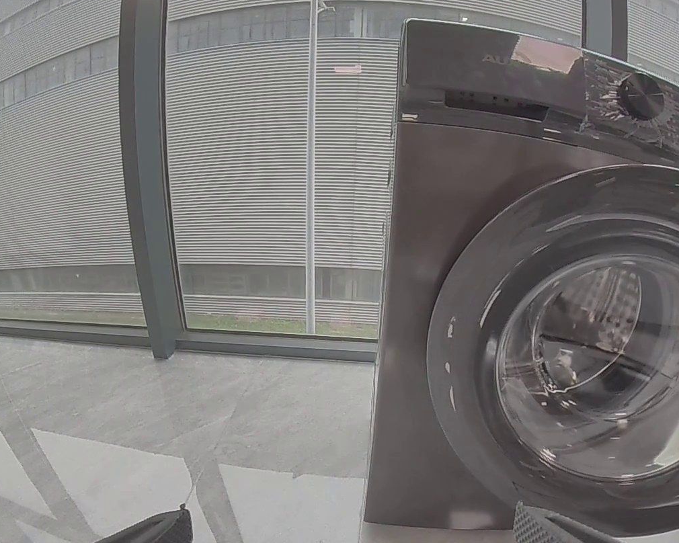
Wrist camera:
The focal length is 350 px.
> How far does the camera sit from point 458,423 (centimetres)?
Somewhere near 45 cm.
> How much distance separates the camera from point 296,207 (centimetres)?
Roughly 118 cm.
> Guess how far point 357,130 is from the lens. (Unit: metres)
Around 1.09 m.
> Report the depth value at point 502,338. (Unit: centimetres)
The depth is 42 cm.
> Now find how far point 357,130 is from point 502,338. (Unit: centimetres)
86 cm or so.
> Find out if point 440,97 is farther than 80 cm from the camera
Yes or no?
No
